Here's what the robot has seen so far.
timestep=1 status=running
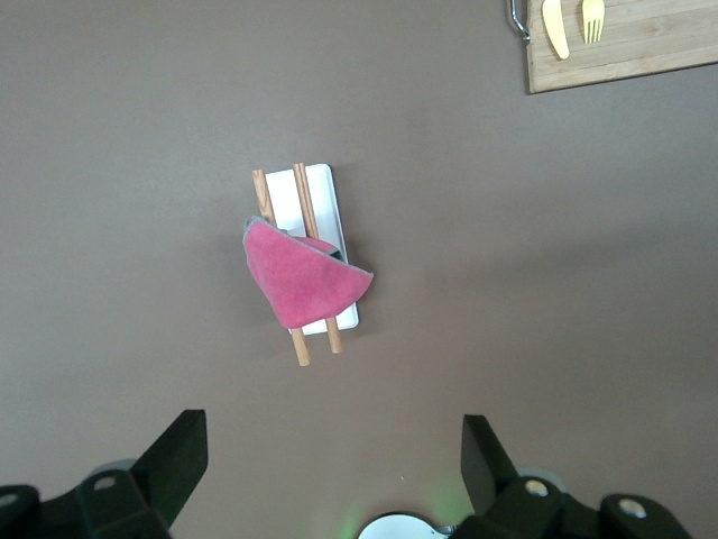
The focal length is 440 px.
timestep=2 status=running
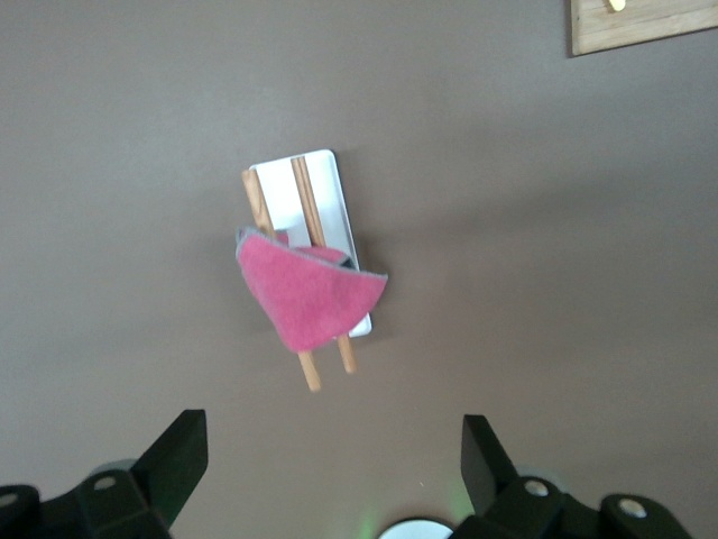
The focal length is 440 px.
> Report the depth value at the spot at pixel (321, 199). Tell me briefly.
Roughly 528 millimetres from the viewpoint.
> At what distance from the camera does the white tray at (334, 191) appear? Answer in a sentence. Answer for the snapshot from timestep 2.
It's 525 millimetres away.
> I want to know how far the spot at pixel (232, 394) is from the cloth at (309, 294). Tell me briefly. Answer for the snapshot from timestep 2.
Close to 278 millimetres.
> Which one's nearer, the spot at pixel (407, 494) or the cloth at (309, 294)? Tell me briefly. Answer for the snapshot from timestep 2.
The cloth at (309, 294), by the look of it.
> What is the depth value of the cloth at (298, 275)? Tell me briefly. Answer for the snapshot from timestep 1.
Around 499 millimetres.
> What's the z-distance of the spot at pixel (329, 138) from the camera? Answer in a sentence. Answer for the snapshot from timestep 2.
It's about 506 millimetres away.
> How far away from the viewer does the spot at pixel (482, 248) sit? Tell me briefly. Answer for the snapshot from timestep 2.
545 millimetres from the camera.
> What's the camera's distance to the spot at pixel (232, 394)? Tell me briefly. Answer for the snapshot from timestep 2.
About 617 millimetres.
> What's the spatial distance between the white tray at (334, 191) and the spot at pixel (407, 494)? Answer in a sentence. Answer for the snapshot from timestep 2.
I get 475 millimetres.
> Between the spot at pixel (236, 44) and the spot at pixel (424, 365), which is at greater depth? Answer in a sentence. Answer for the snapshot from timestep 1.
It would be the spot at pixel (424, 365).
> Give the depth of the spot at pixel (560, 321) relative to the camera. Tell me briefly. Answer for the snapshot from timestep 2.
575 millimetres or so.
